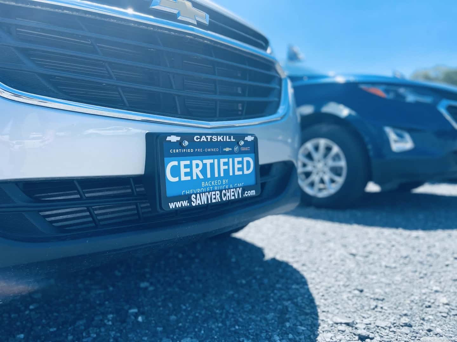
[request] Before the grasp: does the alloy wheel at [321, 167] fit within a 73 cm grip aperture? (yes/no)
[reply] yes
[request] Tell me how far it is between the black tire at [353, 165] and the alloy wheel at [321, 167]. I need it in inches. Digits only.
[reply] 11.1
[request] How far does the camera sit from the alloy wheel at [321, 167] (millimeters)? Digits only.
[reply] 4597
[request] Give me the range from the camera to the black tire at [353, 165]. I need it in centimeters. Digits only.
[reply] 441.4
